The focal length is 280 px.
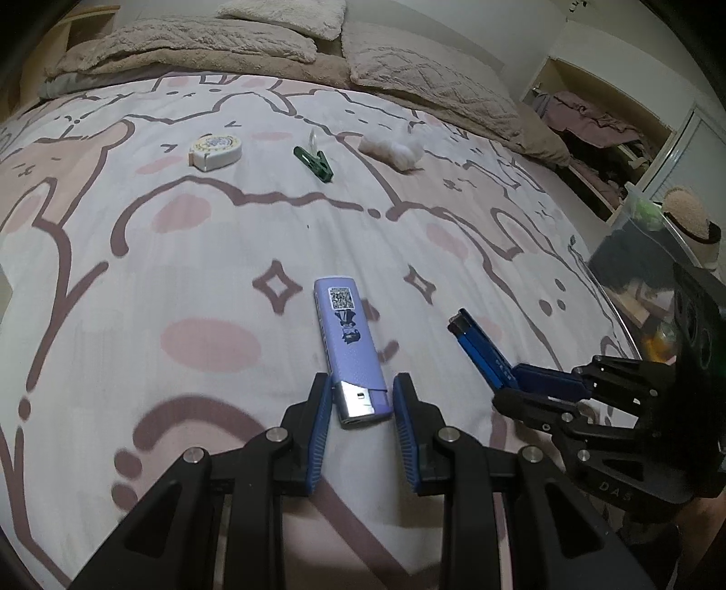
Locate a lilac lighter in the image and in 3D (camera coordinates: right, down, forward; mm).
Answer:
(349,344), at (-5, 15, 129)

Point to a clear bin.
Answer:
[644,254]

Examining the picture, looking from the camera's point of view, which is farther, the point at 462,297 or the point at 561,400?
the point at 462,297

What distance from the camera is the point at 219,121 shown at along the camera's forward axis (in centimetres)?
25.2

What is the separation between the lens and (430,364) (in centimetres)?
15.0

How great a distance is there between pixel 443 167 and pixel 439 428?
0.412m

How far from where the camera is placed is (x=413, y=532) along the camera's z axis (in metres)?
0.092

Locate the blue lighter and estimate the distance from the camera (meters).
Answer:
(481,347), 0.163 meters

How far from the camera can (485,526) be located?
44mm

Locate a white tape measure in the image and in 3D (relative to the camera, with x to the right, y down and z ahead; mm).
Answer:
(215, 150), at (-128, -142, 192)

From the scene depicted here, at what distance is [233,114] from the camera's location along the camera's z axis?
0.272m

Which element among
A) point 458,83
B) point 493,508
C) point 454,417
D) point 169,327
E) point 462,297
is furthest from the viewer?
point 458,83

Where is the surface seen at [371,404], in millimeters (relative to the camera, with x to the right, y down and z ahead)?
(5, 39, 115)

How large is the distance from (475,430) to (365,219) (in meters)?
0.171

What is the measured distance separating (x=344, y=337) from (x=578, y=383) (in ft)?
0.492

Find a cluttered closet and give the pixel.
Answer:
(590, 131)

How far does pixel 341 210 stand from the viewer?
0.211 m

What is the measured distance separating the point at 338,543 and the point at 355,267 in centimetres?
15.1

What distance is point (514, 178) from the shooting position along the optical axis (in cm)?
52.7

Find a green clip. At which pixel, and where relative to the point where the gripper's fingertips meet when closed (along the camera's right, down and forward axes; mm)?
(315,162), offset (-41, -174, 101)

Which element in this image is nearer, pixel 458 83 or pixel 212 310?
pixel 212 310

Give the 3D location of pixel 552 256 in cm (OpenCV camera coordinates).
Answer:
(28.5, -8.3, 33.7)

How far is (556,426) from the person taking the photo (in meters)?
0.112
